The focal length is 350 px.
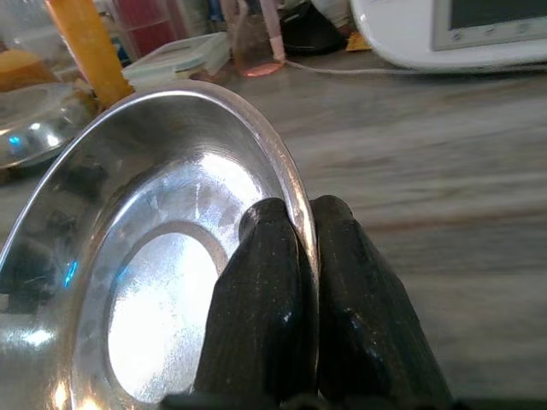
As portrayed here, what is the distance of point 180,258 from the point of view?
145 millimetres

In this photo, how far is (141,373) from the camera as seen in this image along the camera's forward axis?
0.436 feet

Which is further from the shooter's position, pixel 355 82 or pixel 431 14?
pixel 355 82

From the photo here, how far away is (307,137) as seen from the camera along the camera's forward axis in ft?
0.90

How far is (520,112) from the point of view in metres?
0.23

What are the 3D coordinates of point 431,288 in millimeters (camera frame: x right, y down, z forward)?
(63, 35, 138)

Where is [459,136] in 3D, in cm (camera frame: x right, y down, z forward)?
(12.0, -4.2, 22.5)

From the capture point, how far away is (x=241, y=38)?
470mm

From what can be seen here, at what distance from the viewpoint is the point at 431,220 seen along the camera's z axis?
0.17m

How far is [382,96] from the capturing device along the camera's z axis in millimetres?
307

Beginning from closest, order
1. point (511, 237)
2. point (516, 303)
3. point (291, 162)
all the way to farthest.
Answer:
point (291, 162) < point (516, 303) < point (511, 237)

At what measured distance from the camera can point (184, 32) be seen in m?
0.56

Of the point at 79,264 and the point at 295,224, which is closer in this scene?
the point at 295,224

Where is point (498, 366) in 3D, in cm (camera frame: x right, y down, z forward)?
(7.1, 5.2, 11.0)

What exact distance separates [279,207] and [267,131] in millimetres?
24

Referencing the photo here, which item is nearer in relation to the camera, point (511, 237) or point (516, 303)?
point (516, 303)

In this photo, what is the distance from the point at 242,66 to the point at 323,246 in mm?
456

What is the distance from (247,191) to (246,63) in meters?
0.40

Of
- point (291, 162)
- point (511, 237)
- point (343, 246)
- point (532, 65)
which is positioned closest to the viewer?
point (343, 246)

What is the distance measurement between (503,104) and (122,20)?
1.701 feet

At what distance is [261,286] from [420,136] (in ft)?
0.69

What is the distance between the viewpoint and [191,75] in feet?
1.32
